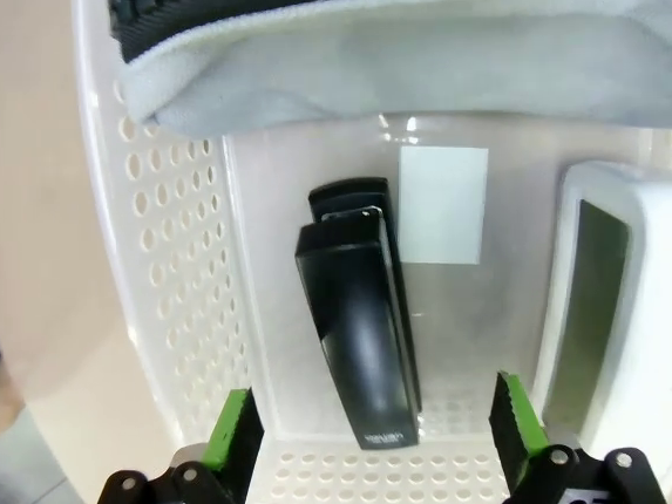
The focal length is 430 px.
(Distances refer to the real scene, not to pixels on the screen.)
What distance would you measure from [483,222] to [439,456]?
127mm

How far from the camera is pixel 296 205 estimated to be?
18.2cm

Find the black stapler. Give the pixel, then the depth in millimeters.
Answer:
(359, 332), 153 millimeters

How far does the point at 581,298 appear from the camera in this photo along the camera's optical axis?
14.3 cm

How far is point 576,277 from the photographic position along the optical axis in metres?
0.148

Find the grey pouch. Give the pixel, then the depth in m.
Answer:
(435, 49), 0.097 m

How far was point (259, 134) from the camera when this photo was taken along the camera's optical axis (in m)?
0.173

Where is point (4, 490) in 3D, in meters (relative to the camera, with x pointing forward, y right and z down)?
(1.520, -1.810, 1.267)

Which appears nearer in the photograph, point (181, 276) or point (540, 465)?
point (540, 465)

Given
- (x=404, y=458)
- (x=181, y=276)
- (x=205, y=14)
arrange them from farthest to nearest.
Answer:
1. (x=404, y=458)
2. (x=181, y=276)
3. (x=205, y=14)

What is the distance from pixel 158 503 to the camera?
0.086m

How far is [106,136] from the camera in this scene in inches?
4.32

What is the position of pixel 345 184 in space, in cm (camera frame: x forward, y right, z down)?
(16.7, 0.4, -2.7)

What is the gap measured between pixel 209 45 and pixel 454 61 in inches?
2.38

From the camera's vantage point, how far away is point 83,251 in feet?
0.689

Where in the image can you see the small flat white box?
(652, 354)

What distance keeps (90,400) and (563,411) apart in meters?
0.289

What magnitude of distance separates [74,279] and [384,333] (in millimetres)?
184

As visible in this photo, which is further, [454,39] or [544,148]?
[544,148]

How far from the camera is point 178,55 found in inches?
3.32
